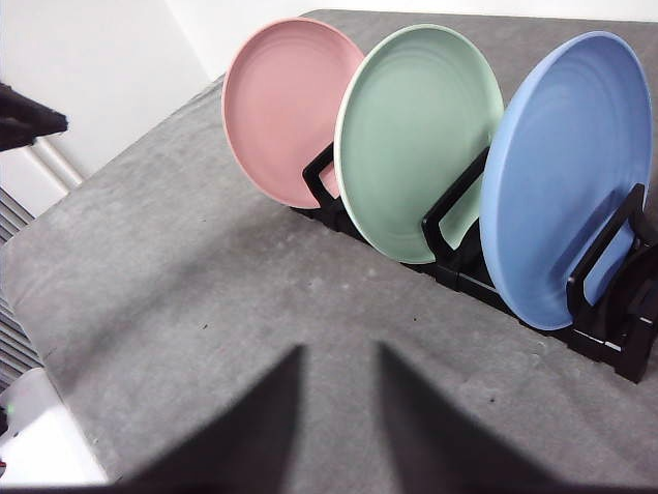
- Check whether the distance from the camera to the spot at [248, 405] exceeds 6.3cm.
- Yes.
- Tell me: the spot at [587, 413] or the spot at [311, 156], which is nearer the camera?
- The spot at [587, 413].
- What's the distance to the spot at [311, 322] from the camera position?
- Roughly 45.5cm.
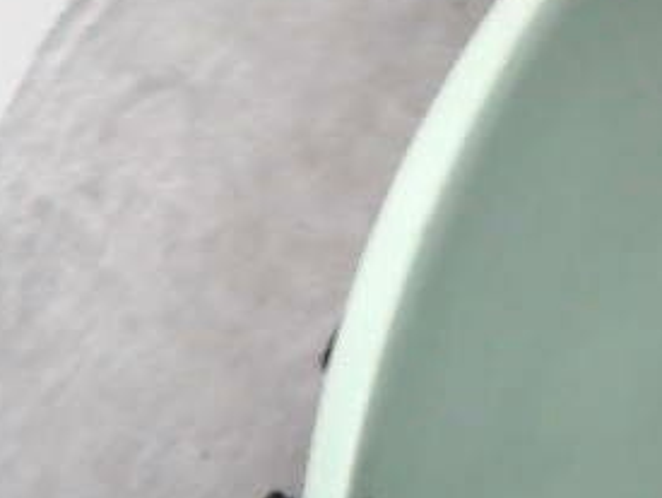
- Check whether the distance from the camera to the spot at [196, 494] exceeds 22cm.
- Yes.
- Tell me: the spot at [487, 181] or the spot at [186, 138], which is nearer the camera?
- The spot at [487, 181].
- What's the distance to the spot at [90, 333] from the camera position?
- Roughly 59.6cm.
